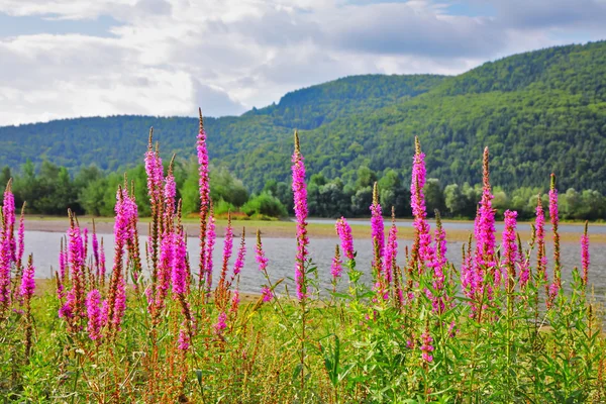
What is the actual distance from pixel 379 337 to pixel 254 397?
174cm

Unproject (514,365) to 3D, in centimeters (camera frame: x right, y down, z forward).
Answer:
(169, 130, 422)

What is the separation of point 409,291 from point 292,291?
44.3 ft

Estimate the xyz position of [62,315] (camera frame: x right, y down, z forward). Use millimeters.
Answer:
(-2529, 1193, 5555)

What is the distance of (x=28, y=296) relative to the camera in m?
5.50

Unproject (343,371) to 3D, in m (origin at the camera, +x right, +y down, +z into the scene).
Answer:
(0.30, 1.23, 3.85)

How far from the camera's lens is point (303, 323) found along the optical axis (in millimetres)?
4496

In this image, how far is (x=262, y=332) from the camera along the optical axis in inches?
239

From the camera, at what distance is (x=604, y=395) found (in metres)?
5.41

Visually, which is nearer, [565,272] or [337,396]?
[337,396]

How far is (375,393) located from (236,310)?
8.63ft

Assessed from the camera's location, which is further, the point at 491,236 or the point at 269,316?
the point at 269,316

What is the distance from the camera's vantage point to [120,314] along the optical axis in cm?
434

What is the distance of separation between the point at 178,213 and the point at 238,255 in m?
2.04

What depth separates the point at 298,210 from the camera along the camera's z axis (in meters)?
4.64

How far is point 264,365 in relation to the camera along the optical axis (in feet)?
17.2

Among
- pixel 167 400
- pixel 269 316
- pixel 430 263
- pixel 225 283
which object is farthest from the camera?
pixel 269 316

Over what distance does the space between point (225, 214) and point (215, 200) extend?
25.2 ft

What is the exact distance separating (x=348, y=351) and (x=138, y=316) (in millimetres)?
2792

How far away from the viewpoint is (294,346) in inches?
207

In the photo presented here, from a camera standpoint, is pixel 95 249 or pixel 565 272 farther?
pixel 565 272

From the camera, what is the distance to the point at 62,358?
5.43 meters

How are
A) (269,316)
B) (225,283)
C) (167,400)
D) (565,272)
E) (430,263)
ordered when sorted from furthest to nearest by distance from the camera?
1. (565,272)
2. (269,316)
3. (225,283)
4. (430,263)
5. (167,400)
